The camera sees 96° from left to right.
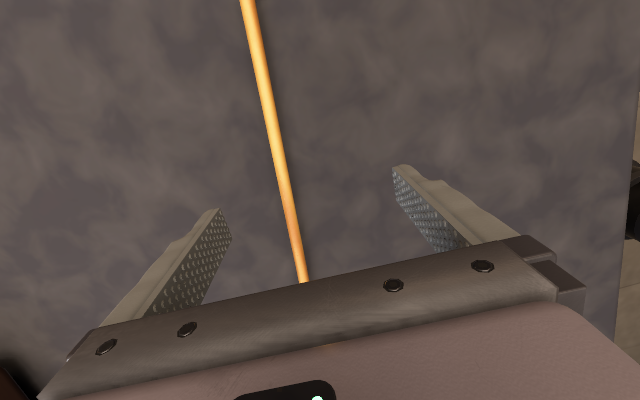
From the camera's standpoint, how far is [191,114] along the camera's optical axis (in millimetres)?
253

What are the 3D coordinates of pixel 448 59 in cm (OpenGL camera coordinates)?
(11.0, 12.1, -24.7)

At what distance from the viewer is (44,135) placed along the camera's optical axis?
25.3 centimetres

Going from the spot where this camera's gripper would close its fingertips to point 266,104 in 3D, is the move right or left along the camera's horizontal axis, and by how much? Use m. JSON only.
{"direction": "left", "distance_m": 0.038}

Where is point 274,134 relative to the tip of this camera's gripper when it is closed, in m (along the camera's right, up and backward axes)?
(-0.033, 0.060, -0.066)

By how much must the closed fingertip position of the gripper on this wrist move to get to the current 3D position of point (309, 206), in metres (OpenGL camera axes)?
(-0.004, -0.004, -0.105)

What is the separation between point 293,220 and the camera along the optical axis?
11.16 inches

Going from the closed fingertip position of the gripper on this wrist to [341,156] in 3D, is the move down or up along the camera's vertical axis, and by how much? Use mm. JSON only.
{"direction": "up", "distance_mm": 44}

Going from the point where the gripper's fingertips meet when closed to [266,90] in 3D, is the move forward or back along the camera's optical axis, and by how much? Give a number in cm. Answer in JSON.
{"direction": "forward", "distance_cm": 5.3}

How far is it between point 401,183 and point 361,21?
15.4 cm

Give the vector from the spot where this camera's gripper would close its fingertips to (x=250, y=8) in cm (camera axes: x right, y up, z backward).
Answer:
(-4.5, 14.7, -3.1)

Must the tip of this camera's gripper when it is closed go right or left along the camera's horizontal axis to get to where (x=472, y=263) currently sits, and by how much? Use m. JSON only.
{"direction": "right", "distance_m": 0.043}

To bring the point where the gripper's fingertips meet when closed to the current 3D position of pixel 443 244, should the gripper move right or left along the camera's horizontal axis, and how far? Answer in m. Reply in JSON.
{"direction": "right", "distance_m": 0.057}

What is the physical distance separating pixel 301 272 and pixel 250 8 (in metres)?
0.242

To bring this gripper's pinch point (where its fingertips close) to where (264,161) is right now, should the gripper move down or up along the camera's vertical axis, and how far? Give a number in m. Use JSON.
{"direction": "up", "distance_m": 0.039}

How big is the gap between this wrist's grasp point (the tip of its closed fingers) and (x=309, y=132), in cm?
10.1

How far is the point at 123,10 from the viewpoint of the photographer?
222 mm

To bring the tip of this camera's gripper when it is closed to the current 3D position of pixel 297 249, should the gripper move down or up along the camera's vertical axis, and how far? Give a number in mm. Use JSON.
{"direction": "down", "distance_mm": 48}

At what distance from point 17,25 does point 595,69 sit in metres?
0.481

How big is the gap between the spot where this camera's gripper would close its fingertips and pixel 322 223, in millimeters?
116
